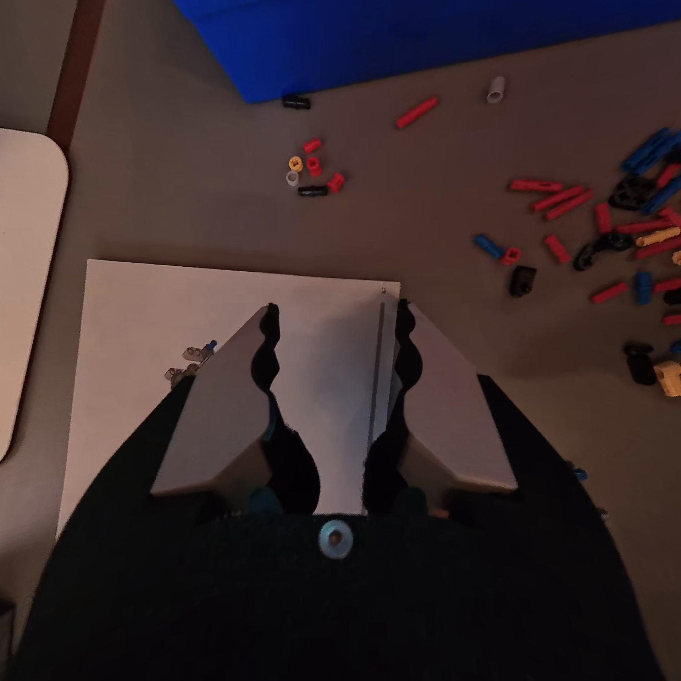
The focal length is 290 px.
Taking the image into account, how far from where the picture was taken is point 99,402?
0.581ft

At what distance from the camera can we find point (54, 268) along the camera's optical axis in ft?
0.609

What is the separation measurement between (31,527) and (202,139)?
0.267 metres

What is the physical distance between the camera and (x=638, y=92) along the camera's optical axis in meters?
0.145

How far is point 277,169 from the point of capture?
16.9cm

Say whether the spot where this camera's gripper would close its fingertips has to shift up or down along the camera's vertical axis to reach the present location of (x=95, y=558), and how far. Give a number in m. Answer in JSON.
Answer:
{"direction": "down", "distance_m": 0.053}

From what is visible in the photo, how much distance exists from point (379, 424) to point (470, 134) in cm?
16.6

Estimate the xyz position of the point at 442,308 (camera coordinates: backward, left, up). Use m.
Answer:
(-0.155, -0.055, 0.017)

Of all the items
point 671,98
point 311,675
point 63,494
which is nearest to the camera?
point 311,675

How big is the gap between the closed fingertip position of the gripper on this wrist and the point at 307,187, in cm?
7.5

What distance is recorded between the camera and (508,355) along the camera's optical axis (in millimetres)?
150

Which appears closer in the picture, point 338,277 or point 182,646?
point 182,646

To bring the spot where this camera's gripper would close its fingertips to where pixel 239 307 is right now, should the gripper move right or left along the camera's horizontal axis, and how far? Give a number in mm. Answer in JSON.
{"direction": "left", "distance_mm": 60}

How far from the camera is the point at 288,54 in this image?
0.468 ft

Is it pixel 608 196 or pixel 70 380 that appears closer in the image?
pixel 608 196

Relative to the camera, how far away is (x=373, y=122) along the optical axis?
0.162m

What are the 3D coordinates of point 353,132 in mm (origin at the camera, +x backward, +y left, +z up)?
(-164, -8, 119)

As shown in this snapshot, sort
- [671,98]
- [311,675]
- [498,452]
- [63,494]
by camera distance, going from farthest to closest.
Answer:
1. [63,494]
2. [671,98]
3. [498,452]
4. [311,675]

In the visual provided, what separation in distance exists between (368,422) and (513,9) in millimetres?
207

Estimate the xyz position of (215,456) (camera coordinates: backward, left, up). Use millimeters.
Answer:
(-67, 29, -27)

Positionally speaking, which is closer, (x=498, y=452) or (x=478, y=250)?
(x=498, y=452)

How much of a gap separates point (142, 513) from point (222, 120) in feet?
0.681

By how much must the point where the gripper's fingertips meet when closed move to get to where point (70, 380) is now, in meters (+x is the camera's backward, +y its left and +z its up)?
(-0.029, 0.172, -0.040)

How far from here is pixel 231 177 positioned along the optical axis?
0.565 feet

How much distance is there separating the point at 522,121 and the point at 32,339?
1.043 ft

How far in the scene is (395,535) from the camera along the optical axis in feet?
0.165

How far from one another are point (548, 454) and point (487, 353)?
0.295ft
